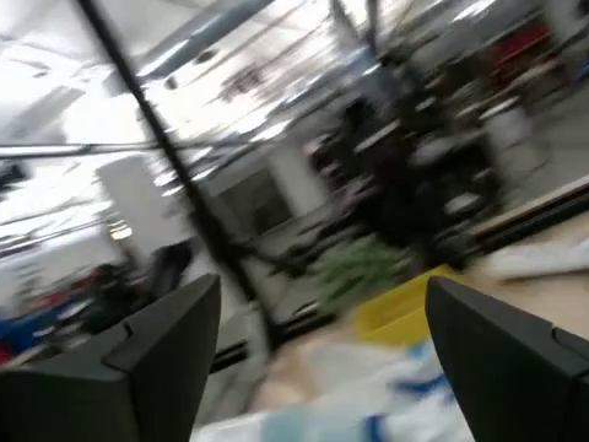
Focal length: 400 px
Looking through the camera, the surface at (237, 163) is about 4761 millimetres away.
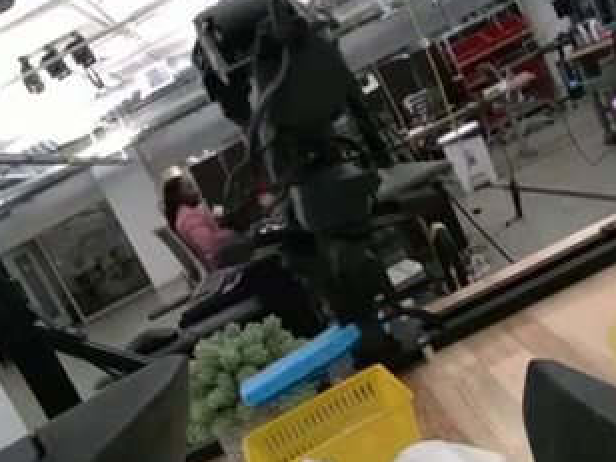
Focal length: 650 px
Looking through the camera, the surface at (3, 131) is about 4740 millimetres away.
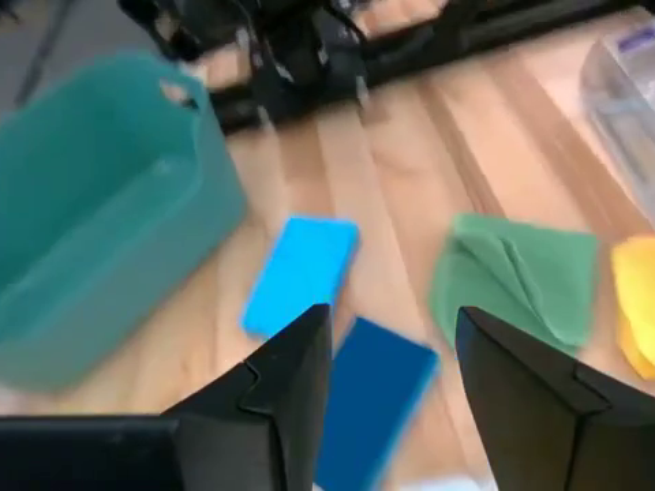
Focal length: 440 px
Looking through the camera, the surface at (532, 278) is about 258 millimetres away.
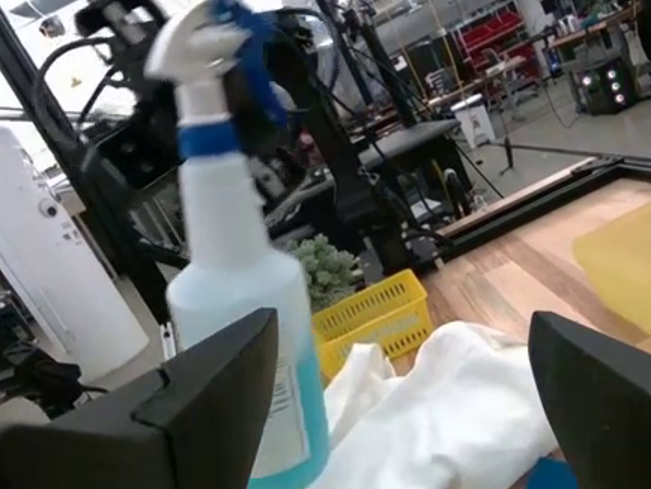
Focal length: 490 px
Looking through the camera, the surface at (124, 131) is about 353 millimetres away.
